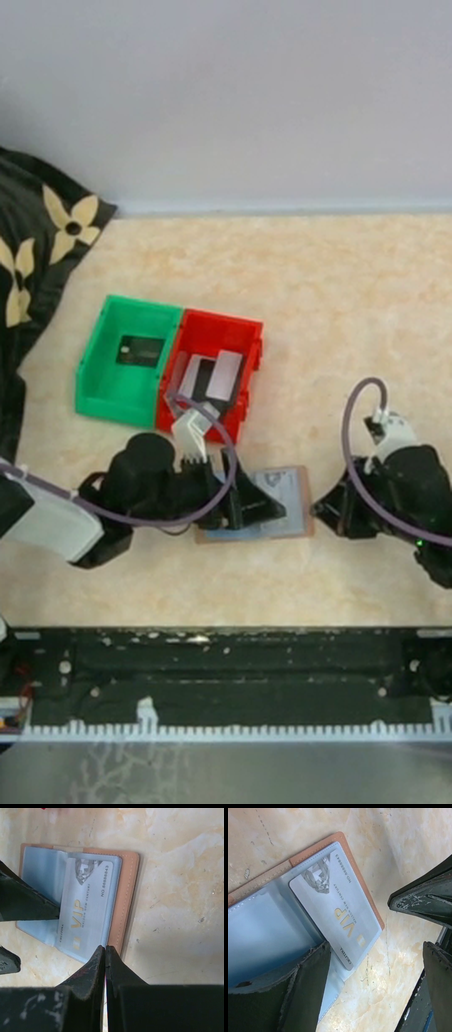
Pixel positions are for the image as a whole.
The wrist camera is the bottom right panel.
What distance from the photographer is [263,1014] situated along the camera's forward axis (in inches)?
2.70

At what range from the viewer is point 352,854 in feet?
0.618

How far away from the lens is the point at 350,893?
0.171m

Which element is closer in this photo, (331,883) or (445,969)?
(445,969)

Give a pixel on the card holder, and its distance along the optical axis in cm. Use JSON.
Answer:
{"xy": [244, 934], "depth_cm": 11.6}

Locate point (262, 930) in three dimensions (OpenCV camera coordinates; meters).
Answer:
(-0.043, 0.006, 0.123)

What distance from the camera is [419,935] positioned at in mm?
281

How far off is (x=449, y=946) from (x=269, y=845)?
33.7 cm

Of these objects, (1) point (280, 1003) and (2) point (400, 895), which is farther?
(2) point (400, 895)

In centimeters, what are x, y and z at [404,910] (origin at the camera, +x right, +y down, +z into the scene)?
(6.1, -0.9, 18.4)

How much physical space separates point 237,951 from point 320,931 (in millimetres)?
52

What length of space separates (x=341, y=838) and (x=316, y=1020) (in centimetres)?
14.2

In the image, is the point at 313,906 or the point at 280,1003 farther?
the point at 313,906

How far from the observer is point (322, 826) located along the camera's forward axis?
0.166 m

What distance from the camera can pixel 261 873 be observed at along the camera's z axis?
0.437 ft

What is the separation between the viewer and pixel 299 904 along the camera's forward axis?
13.9 centimetres

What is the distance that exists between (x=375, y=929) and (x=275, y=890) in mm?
101

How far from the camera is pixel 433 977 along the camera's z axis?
111mm
